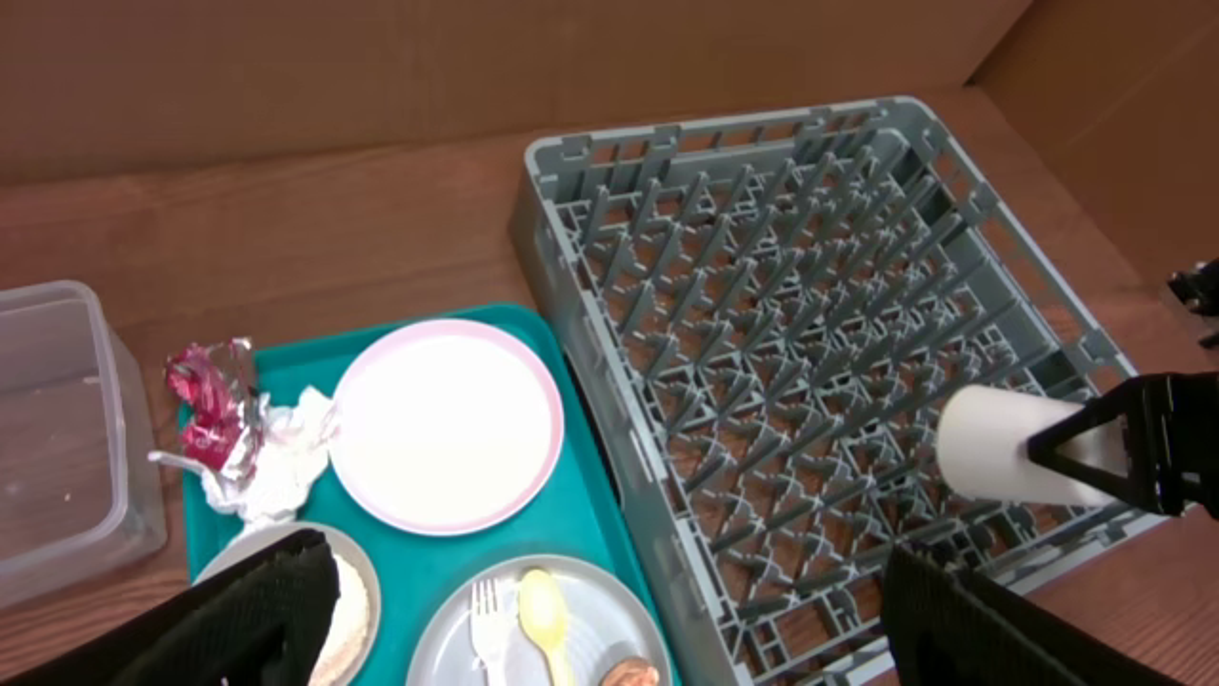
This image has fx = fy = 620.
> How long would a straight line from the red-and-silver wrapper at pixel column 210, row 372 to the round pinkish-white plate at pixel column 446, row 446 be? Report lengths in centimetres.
18 centimetres
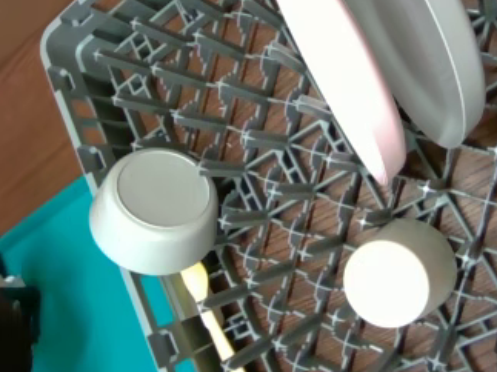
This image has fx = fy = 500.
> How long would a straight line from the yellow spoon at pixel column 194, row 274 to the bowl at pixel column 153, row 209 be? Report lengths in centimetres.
9 centimetres
